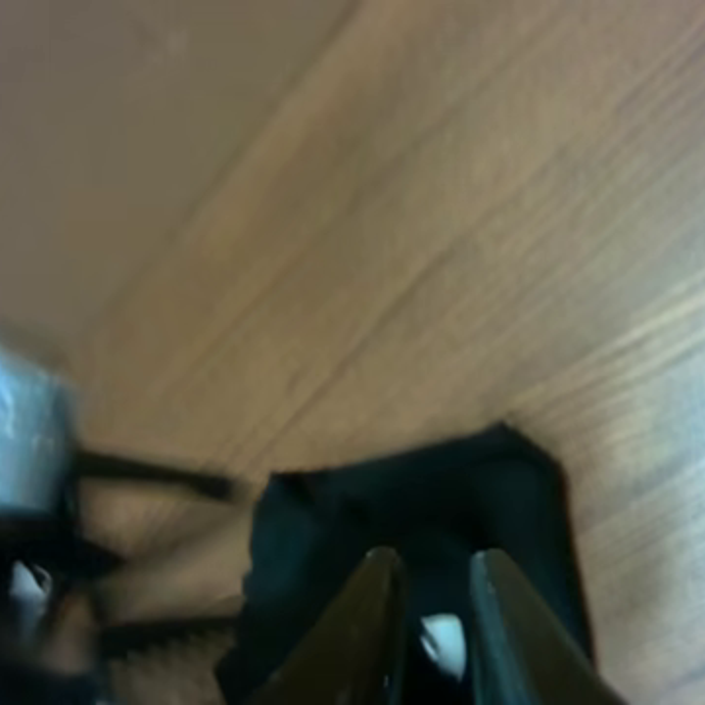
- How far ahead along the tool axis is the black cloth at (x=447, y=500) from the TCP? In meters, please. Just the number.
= 0.241
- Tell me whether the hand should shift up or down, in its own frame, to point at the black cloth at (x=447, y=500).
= down
